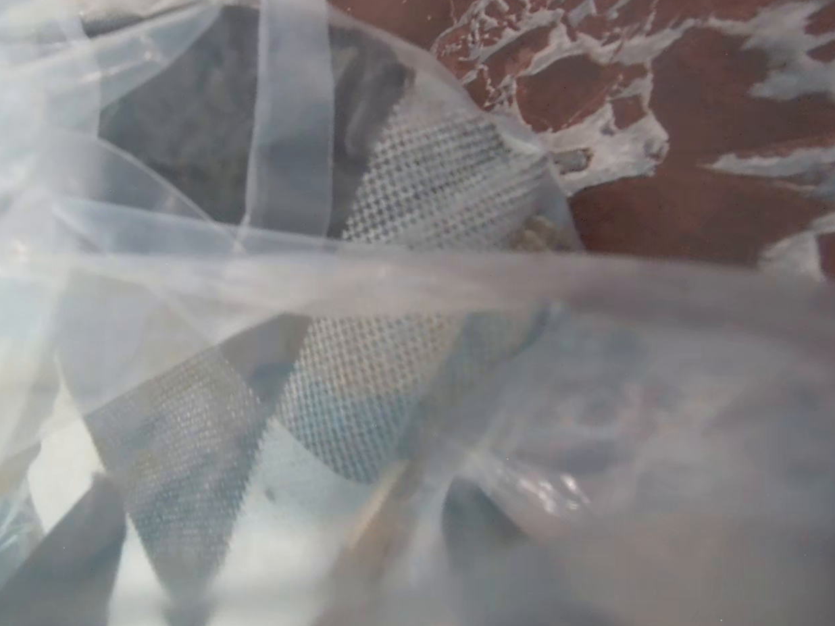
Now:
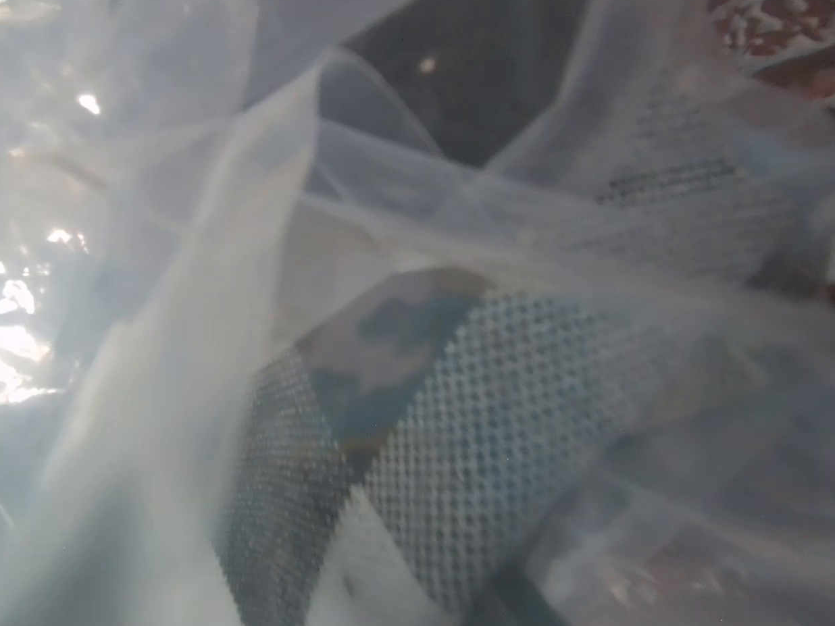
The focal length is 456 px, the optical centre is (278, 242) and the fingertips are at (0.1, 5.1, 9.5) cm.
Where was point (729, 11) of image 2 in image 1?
[469, 17]
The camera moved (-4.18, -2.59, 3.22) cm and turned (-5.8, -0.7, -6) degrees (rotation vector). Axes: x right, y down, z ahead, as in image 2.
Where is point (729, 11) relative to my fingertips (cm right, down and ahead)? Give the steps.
Same point in image 1: (469, 17)
Lens distortion: small
Without the rotation = (469, 17) rotated by (5.8, 0.7, 6) degrees = (513, -22)
Parallax in x = 513 - 729 = -216 px
Pixels from centre = 513 - 278 = 235 px
Depth = (focal length · move right - pixels from centre · move ahead) / parallax = (456 · (-4.18) - 235 · 3.22) / (-216) = (-1906.08 - 756.7) / (-216) = -2662.78 / (-216) = 12.3 cm
Right of the camera ≈ 12.2 cm
Down from the camera ≈ -5.9 cm
From the fingertips = (right, down, depth) - fingertips = (12.2, -5.9, 12.3) - (0.1, 5.1, 9.5) = (12.1, -11.0, 2.8) cm
Between the fingers? no
